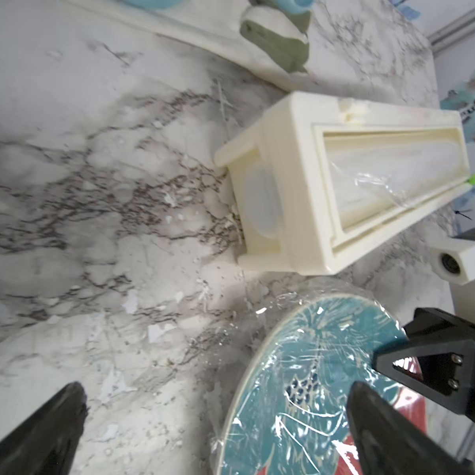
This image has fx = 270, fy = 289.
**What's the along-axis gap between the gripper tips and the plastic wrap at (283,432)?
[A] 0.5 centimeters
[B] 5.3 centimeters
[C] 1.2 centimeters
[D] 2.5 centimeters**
B

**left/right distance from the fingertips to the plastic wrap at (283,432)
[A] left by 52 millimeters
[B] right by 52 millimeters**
B

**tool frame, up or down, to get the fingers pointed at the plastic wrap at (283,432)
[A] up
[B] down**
B

